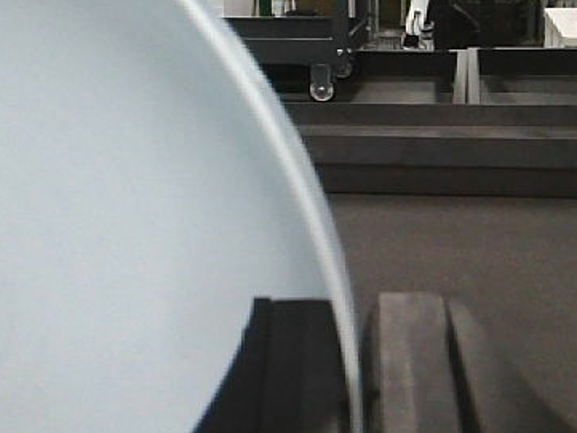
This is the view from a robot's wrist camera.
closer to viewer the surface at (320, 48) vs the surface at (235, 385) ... The surface at (235, 385).
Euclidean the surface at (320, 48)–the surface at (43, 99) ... 157.3 cm.
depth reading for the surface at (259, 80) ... 10.8 cm.
